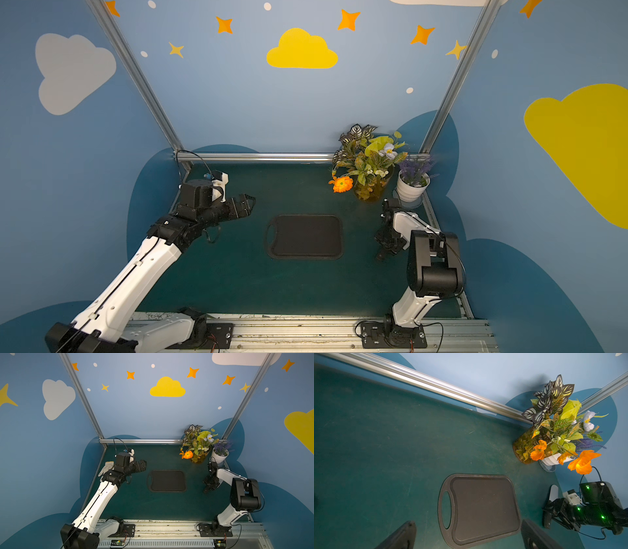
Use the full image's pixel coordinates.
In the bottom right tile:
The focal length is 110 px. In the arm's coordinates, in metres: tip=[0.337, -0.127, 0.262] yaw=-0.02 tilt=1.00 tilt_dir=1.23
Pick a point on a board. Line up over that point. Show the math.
Board: pixel (483, 505)
Going straight down, the gripper lands at: (429, 515)
Offset right in the image: about 0.172 m
Offset up in the image: about 0.027 m
Image right, in the arm's axes = (cos(yaw), sin(yaw)) = (cos(-0.02), sin(-0.02)) = (1.000, -0.020)
Image up, in the arm's axes = (-sin(yaw), cos(yaw)) = (0.020, 1.000)
Move = offset right * image right + offset up * image up = 0.172 * (1.000, -0.020) + 0.027 * (0.020, 1.000) = (0.173, 0.024) m
New position = tip + move = (0.337, -0.127) + (0.173, 0.024) = (0.510, -0.103) m
Length of the move = sqrt(0.173^2 + 0.024^2) = 0.175 m
Lined up already (within 0.02 m)? 0.175 >= 0.02, so no
